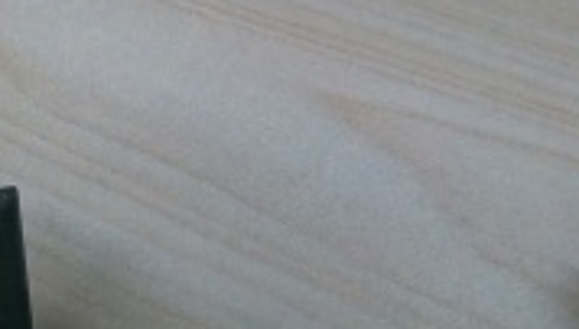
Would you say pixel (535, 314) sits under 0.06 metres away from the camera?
No
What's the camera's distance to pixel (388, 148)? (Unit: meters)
0.115 metres
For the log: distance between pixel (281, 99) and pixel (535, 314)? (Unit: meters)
0.052 metres
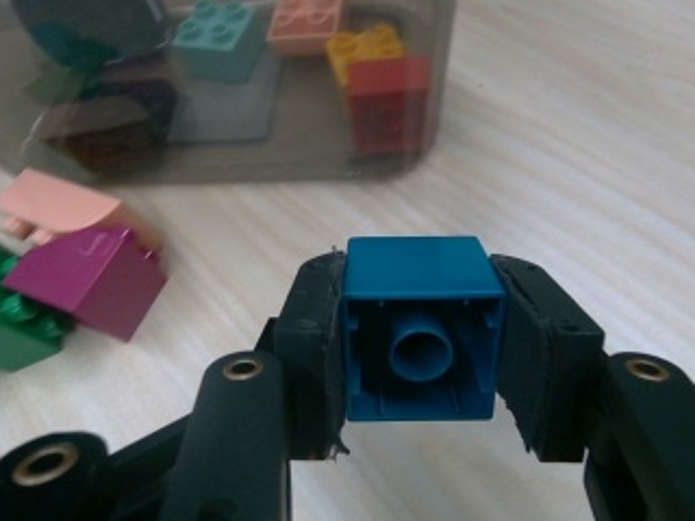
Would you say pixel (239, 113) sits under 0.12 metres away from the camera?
No
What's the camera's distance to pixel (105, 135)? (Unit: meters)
0.189 metres
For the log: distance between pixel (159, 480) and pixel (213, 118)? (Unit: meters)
0.140 metres
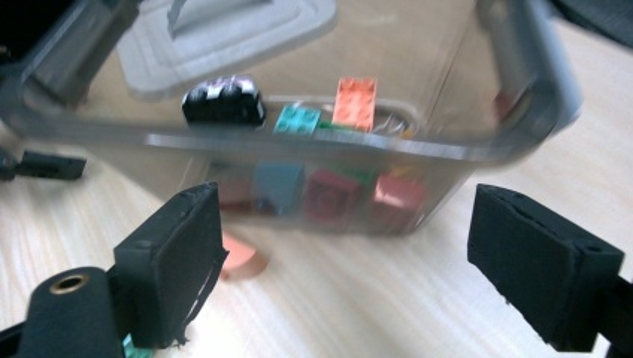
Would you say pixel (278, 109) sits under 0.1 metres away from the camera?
No
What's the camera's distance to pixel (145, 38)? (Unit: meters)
0.364 metres
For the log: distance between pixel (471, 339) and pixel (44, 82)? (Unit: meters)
0.275 metres
